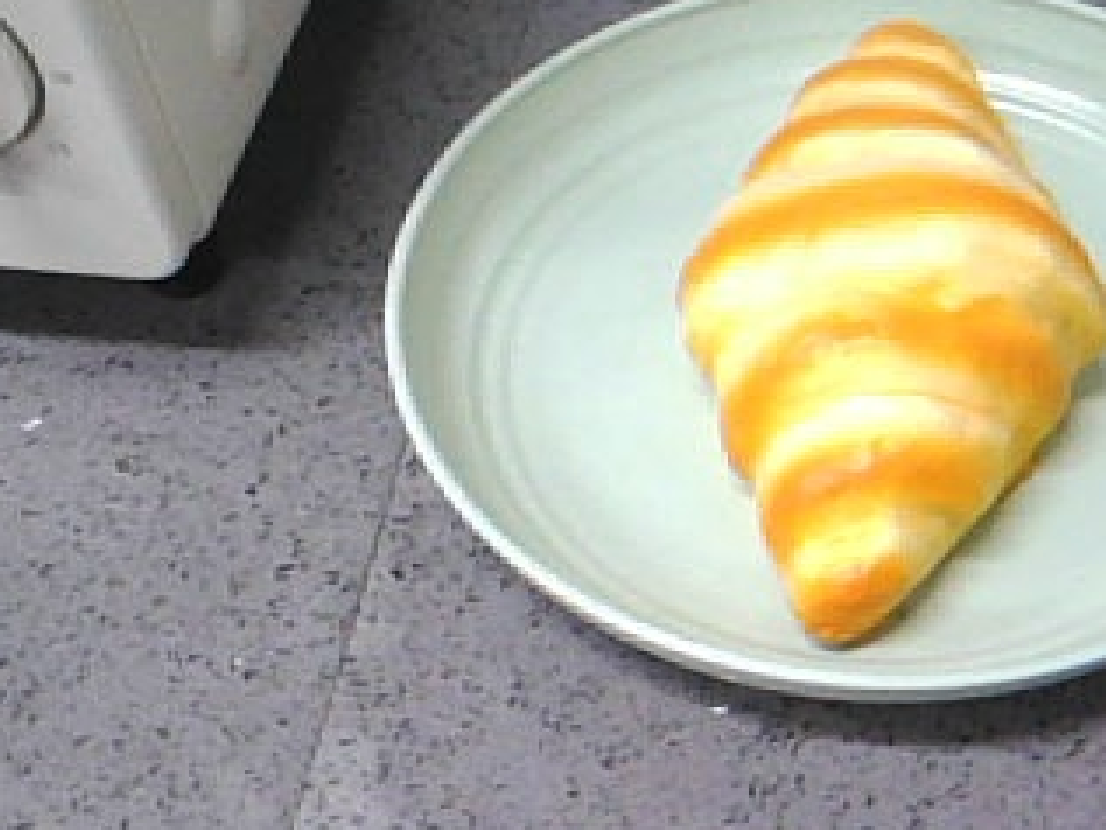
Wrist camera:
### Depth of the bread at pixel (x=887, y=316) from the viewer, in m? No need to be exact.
0.31 meters, roughly.

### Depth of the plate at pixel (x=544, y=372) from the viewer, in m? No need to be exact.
0.36 meters, roughly.

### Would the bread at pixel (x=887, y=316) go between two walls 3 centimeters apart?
no

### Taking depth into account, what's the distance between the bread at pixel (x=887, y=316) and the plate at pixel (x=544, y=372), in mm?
~83 millimeters

